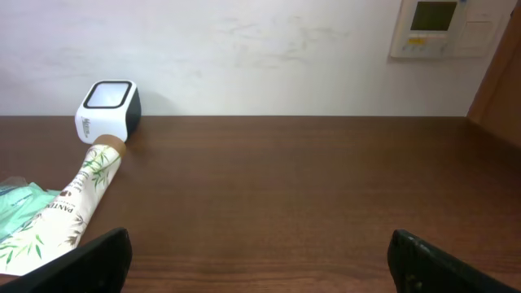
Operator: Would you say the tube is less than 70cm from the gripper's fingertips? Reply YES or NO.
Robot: YES
